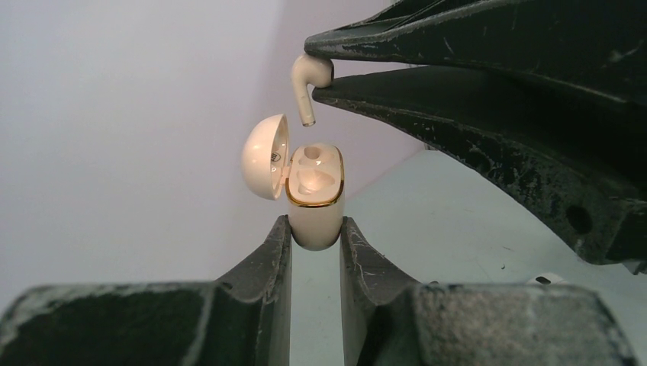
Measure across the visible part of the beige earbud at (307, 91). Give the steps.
Real size ≈ 2.7 cm
Edge pixels: (301, 119), (316, 58)
Apparent size = √((316 - 301)² + (119 - 58)²) = 63 px
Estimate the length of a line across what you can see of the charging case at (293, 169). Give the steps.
Real size ≈ 4.9 cm
Edge pixels: (255, 126), (341, 223)
Apparent size = √((341 - 255)² + (223 - 126)²) = 130 px
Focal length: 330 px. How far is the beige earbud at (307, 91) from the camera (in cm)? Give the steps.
Depth = focal length × real size / apparent size = 330 × 2.7 / 63 = 14.1 cm
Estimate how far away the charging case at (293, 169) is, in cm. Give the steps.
Depth = focal length × real size / apparent size = 330 × 4.9 / 130 = 12.4 cm
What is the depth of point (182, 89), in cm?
63.2
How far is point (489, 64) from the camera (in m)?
0.088
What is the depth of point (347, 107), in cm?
13.3
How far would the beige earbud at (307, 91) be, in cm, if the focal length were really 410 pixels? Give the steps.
Depth = focal length × real size / apparent size = 410 × 2.7 / 63 = 17.6 cm
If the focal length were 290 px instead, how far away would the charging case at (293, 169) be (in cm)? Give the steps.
Depth = focal length × real size / apparent size = 290 × 4.9 / 130 = 10.9 cm
